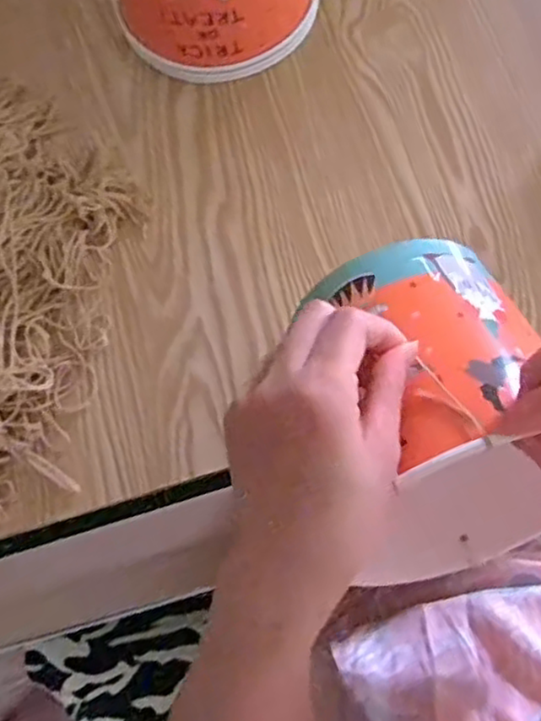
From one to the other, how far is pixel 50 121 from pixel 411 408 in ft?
1.225

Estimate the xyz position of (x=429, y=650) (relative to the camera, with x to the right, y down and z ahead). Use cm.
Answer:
(10.3, 18.1, 45.1)

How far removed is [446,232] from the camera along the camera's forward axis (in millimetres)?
480

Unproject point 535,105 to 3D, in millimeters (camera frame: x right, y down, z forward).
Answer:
(211, -203, 496)

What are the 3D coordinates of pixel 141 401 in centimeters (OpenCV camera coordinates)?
(-8.8, 2.5, 48.5)

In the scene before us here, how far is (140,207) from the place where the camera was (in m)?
0.501

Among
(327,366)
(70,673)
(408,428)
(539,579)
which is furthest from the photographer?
(70,673)

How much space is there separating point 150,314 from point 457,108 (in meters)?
0.286

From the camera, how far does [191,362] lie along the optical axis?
484mm

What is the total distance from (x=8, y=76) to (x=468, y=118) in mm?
366

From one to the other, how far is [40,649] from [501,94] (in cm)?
60.5

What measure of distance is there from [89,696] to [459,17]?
0.652 m

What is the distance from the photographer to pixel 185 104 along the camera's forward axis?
0.516 meters

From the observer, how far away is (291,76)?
1.684ft

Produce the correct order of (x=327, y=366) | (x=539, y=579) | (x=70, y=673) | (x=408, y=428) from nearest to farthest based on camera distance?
(x=327, y=366), (x=408, y=428), (x=539, y=579), (x=70, y=673)

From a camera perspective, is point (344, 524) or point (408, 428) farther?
point (408, 428)

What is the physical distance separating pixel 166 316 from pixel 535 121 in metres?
0.322

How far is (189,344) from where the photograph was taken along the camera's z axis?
0.485 metres

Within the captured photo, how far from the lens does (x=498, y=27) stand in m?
0.508

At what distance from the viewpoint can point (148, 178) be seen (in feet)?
1.658

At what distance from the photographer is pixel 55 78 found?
0.523m

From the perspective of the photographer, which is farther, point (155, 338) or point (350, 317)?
point (155, 338)

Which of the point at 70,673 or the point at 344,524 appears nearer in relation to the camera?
the point at 344,524
